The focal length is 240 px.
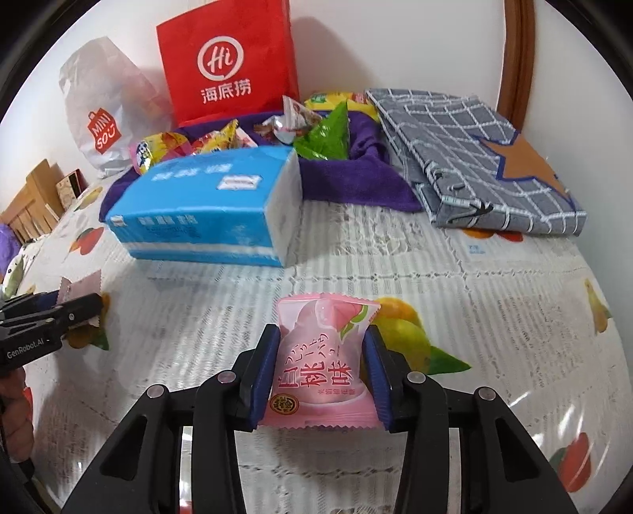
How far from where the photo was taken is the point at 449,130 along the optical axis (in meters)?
0.29

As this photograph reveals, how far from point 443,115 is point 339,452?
0.46m

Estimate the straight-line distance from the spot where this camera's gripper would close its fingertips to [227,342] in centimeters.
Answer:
5.8

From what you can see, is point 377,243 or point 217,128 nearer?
point 377,243

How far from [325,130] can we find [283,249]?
0.15m

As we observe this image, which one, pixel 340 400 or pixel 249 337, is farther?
pixel 249 337

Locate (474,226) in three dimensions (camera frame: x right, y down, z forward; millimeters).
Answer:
(135, -38, 182)

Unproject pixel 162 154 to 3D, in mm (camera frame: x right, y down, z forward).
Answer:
(-194, -142, 229)

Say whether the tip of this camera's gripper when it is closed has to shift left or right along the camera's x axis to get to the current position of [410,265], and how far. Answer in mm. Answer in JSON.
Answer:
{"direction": "right", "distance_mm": 62}

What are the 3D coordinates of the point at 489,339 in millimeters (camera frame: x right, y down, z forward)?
(109, 45, 125)

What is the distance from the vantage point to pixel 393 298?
151mm

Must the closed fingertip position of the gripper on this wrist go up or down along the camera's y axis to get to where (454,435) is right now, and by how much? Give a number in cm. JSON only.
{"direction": "down", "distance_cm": 4.9}

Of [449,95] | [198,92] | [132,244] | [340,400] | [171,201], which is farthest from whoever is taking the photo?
[449,95]

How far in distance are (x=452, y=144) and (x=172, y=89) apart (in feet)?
1.54

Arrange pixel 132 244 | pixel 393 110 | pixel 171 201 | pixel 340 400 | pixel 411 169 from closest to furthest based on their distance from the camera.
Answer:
pixel 340 400 → pixel 171 201 → pixel 132 244 → pixel 411 169 → pixel 393 110

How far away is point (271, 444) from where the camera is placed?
0.310 feet

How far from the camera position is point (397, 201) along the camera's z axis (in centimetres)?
20.6

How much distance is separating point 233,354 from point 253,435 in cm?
4.9

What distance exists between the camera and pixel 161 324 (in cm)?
14.2

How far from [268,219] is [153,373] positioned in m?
0.12

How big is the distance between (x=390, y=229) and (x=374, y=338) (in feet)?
0.39

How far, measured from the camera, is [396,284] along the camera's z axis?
0.16 metres

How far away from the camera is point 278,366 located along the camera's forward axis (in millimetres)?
94

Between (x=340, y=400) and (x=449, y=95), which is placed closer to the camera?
(x=340, y=400)

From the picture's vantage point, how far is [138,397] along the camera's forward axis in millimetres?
104

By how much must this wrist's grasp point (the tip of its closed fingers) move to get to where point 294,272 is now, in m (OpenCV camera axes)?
(-0.019, -0.034, 0.038)

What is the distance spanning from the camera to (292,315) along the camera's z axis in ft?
0.37
